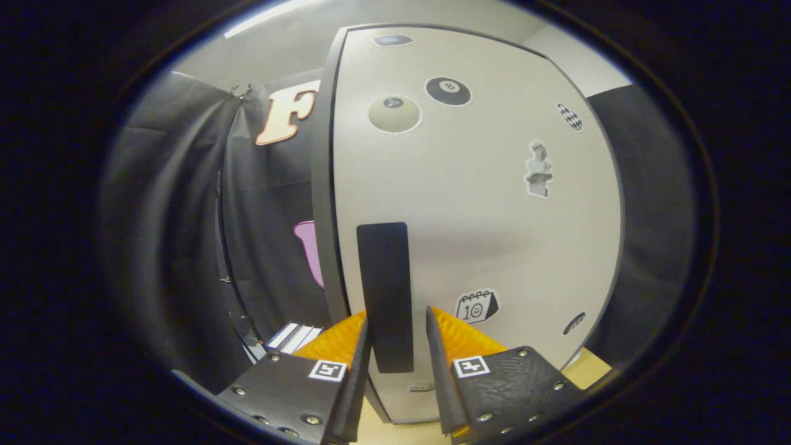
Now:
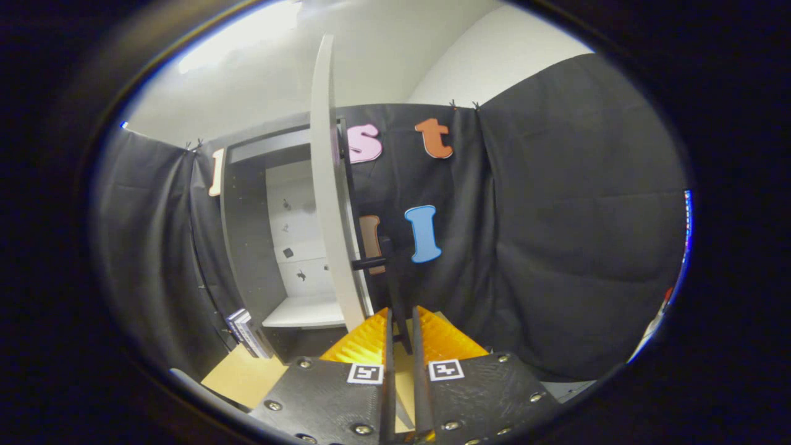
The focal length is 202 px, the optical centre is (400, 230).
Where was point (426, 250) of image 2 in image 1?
hidden
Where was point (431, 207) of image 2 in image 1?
hidden
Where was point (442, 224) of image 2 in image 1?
hidden
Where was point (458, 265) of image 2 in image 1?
hidden
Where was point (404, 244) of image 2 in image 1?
hidden
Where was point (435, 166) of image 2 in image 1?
hidden
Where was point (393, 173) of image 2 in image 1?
hidden
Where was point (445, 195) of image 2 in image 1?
hidden
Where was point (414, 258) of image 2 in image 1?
hidden
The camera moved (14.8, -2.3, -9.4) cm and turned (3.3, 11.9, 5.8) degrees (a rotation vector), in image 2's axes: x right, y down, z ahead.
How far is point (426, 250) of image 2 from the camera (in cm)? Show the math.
In image 1: hidden, so can't triangulate
Depth by eye ≈ 38.5 cm
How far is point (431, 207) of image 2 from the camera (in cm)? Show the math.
In image 1: hidden, so can't triangulate
Depth by eye ≈ 38.2 cm
